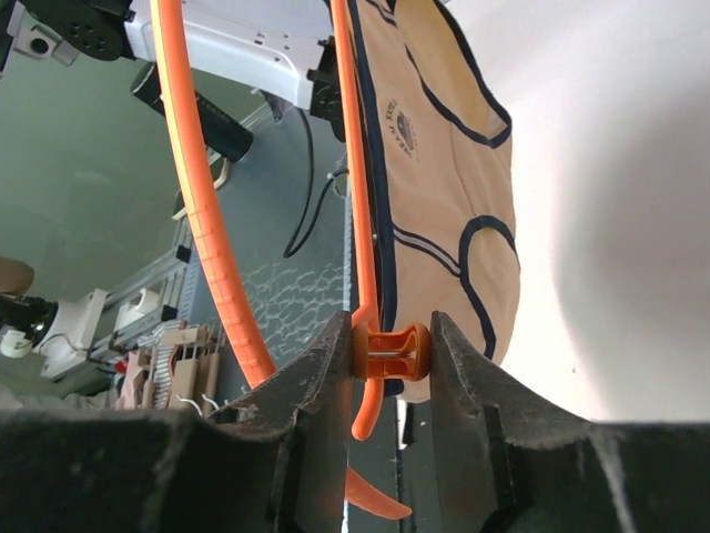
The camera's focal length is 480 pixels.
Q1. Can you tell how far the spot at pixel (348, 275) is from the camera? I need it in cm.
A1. About 57.4 cm

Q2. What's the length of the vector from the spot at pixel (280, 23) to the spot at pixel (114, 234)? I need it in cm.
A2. About 158.2 cm

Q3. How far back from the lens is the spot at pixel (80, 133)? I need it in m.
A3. About 1.718 m

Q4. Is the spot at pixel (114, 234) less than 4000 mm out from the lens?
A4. Yes

